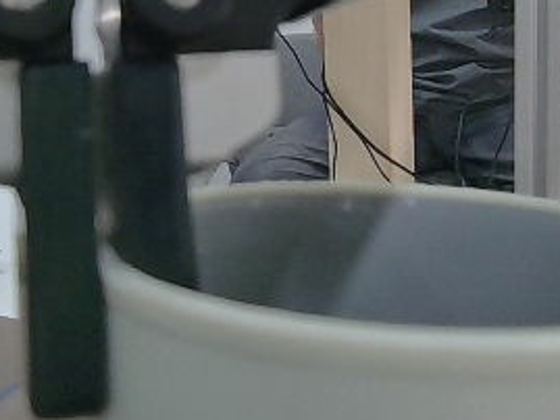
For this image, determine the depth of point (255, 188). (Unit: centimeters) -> 16.9 cm.
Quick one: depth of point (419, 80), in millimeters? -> 1652 mm.
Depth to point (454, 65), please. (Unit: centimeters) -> 163.9 cm.
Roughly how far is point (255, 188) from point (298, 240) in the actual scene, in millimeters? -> 12 mm.
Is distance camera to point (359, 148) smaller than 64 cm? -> No.
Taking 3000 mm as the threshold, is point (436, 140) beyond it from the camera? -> No.
